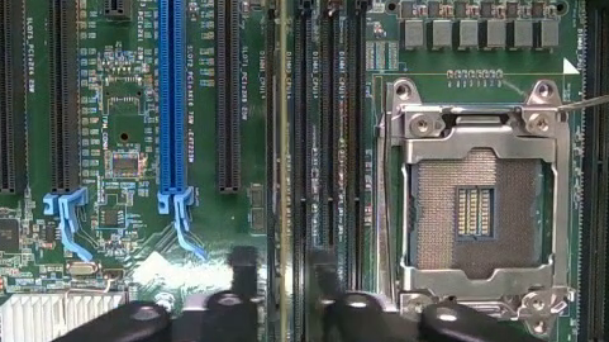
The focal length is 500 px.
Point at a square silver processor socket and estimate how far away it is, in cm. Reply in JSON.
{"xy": [476, 212], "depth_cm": 19.3}
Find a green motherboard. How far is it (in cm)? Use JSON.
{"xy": [129, 117], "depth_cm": 19.0}
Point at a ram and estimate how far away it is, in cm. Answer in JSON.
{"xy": [286, 169], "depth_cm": 18.9}
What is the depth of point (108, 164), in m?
0.190
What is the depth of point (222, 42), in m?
0.185
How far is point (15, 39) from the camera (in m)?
0.185
